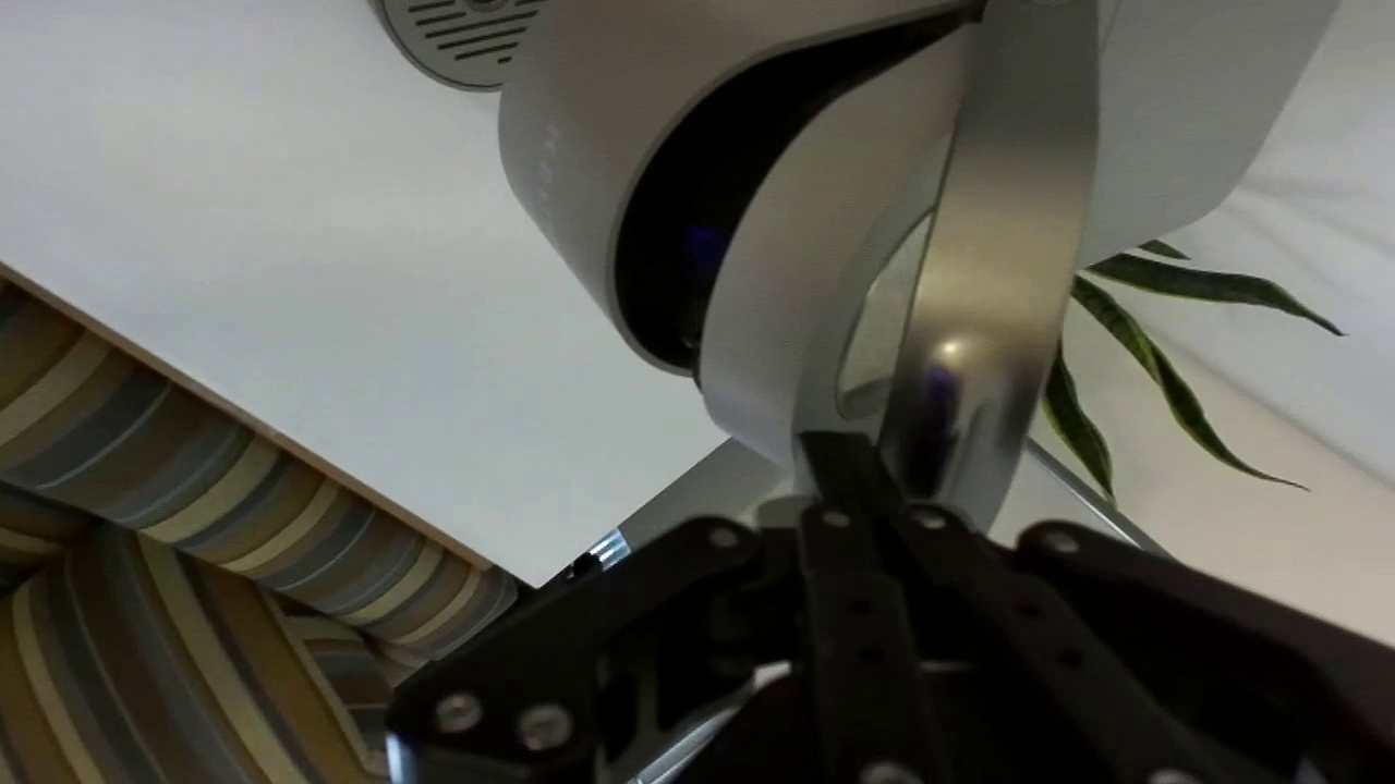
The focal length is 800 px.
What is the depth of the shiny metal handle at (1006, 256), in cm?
14.1
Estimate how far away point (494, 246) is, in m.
0.53
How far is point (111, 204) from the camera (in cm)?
40.3
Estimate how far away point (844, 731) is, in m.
0.07
